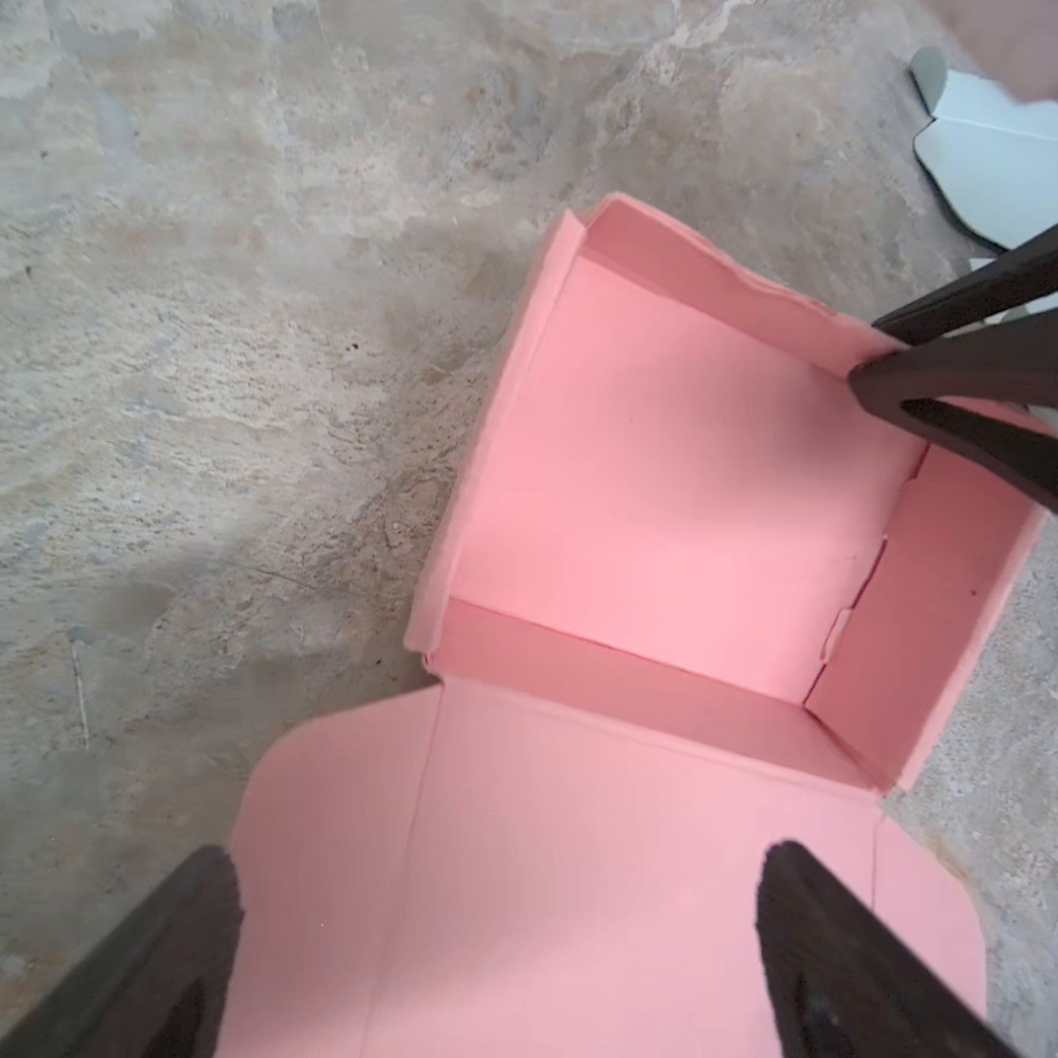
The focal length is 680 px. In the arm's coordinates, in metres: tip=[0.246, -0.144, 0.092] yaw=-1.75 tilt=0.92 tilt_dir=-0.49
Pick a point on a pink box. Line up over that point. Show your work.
Pink box: at (715, 579)
Where the gripper would land: (379, 851)
Error right in the image ≈ 0.104 m
Error up in the image ≈ 0.068 m
Image right, in the arm's axes = (cos(yaw), sin(yaw)) = (cos(-1.75), sin(-1.75)) = (-0.178, -0.984)
Image up, in the arm's axes = (-sin(yaw), cos(yaw)) = (0.984, -0.178)
Move = error right × image right + error up × image up = 0.104 × (-0.178, -0.984) + 0.068 × (0.984, -0.178) = (0.048, -0.114) m
New position = tip + move = (0.246, -0.144) + (0.048, -0.114) = (0.294, -0.258) m
Length of the move = √(0.048² + (-0.114)²) = 0.124 m
Lined up to begin with (within 0.02 m)? 0.124 ≥ 0.02, so no
